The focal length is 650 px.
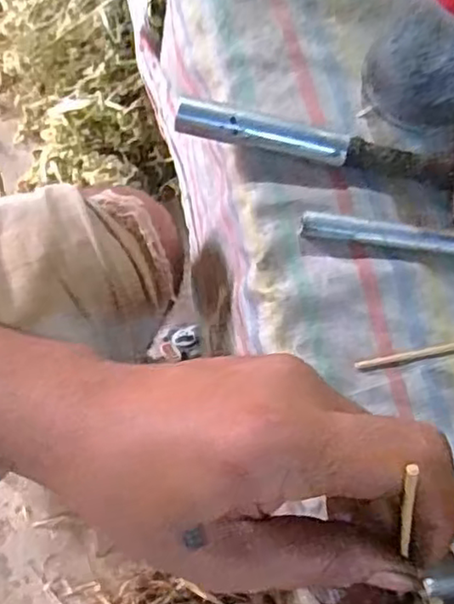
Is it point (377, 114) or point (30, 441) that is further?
point (377, 114)

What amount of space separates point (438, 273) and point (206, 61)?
7.03 inches

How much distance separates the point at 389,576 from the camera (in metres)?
0.207

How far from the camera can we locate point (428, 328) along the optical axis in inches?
13.34

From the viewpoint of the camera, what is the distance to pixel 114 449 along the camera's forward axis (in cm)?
19.7

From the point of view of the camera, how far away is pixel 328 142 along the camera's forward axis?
35.0 centimetres

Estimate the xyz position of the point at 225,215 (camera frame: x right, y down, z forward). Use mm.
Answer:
(-2, -49, 388)

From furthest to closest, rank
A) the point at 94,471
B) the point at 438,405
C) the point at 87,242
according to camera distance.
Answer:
the point at 87,242 > the point at 438,405 > the point at 94,471

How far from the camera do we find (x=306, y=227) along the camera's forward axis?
13.52 inches

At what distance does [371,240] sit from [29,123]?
0.731 metres

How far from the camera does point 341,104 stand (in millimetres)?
378

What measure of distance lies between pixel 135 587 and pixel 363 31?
0.650 m

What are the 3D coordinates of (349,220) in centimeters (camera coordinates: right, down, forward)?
(6.2, -4.0, 34.5)

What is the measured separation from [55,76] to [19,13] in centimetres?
9.9

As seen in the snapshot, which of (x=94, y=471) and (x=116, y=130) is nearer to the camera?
(x=94, y=471)

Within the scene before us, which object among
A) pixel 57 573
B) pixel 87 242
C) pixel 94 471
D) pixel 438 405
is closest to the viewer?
pixel 94 471

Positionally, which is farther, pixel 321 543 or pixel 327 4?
pixel 327 4

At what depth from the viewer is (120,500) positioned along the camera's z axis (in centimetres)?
19.3

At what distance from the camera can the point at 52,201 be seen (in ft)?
1.207

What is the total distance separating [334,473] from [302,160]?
0.708ft

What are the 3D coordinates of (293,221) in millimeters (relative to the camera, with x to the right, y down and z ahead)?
(34, -41, 347)

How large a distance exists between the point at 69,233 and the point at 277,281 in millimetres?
118

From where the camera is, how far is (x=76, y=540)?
30.57 inches
